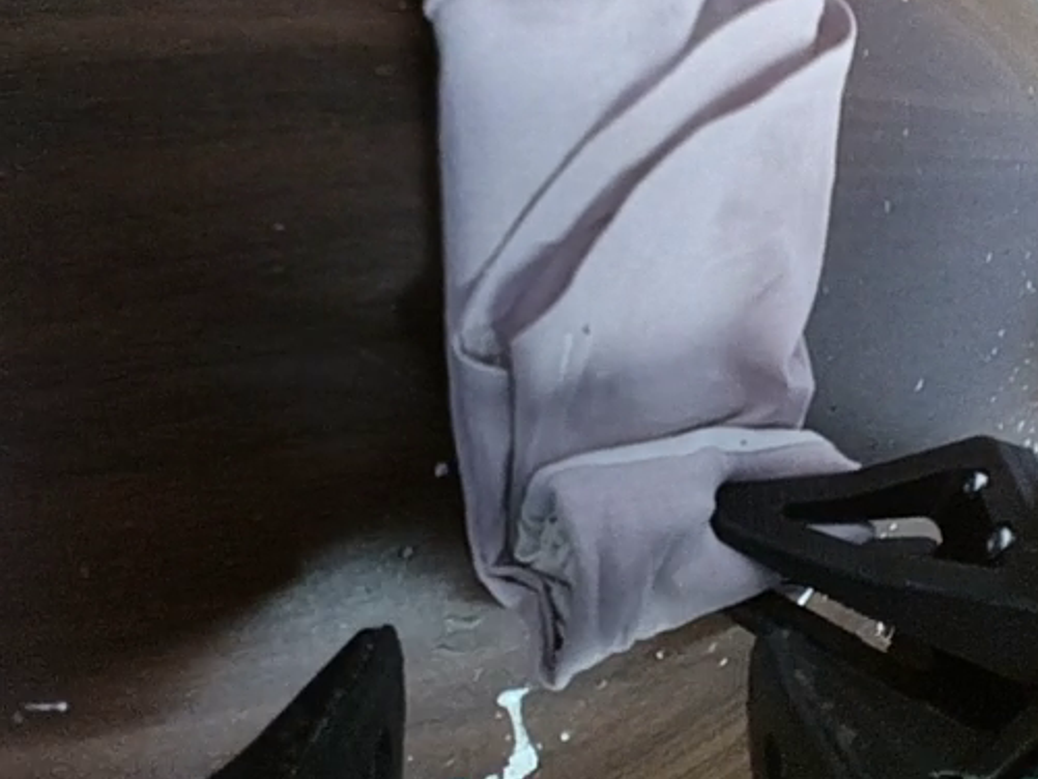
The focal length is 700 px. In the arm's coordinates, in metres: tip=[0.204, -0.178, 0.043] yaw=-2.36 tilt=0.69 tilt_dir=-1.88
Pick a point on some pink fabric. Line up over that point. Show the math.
Pink fabric: pixel (645, 38)
Where the gripper would land: (466, 567)
Offset right in the image ≈ 0.037 m
Offset up in the image ≈ 0.098 m
Image right, in the arm's axes = (cos(yaw), sin(yaw)) = (cos(-2.36), sin(-2.36)) = (-0.710, -0.704)
Image up, in the arm's axes = (-sin(yaw), cos(yaw)) = (0.704, -0.710)
Move = offset right × image right + offset up × image up = 0.037 × (-0.710, -0.704) + 0.098 × (0.704, -0.710) = (0.043, -0.096) m
Goal = tip + move = (0.204, -0.178) + (0.043, -0.096) = (0.247, -0.274) m
Length of the move = √(0.043² + (-0.096)²) = 0.105 m
Lined up already (within 0.02 m)? 0.105 ≥ 0.02, so no
